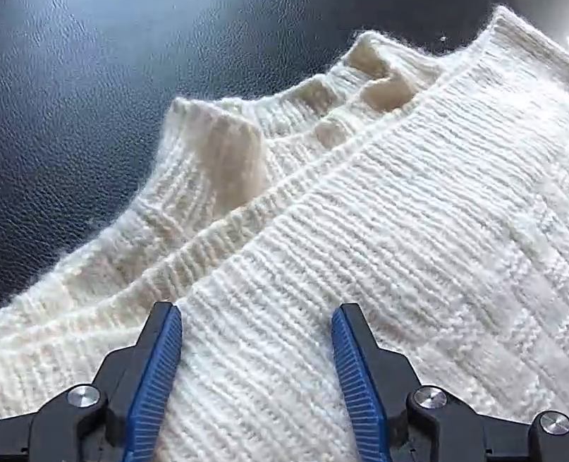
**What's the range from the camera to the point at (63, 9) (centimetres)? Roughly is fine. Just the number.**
20

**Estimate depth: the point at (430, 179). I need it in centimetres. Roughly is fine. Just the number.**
17

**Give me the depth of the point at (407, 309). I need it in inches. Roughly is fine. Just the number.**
6

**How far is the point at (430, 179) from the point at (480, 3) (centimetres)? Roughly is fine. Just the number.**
27

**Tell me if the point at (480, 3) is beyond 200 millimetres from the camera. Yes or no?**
Yes

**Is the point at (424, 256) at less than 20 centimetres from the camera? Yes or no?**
Yes

